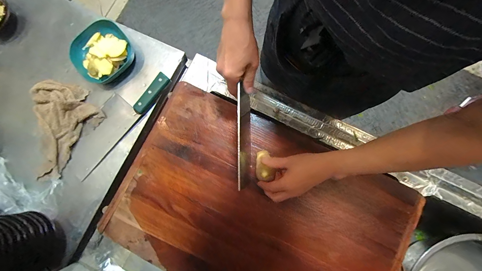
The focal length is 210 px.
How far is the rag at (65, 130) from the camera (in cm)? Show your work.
Opposite edges: (53, 80), (53, 178)
Actual span across the line of sight ≈ 22.9 cm
Span in pixels = 178 - 80 = 98 px
Depth = focal length × actual span / span in pixels = 210 × 22.9 / 98 = 49.1 cm
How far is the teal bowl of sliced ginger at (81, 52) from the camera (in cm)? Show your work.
Opposite edges: (78, 72), (123, 32)
Actual span across the line of sight ≈ 14.8 cm
Span in pixels = √((123 - 78)² + (72 - 32)²) = 60 px
Depth = focal length × actual span / span in pixels = 210 × 14.8 / 60 = 51.8 cm
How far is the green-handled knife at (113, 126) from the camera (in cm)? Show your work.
Opposite edges: (161, 72), (71, 169)
Actual span across the line of sight ≈ 31.2 cm
Span in pixels = √((161 - 71)² + (169 - 72)²) = 132 px
Depth = focal length × actual span / span in pixels = 210 × 31.2 / 132 = 49.6 cm
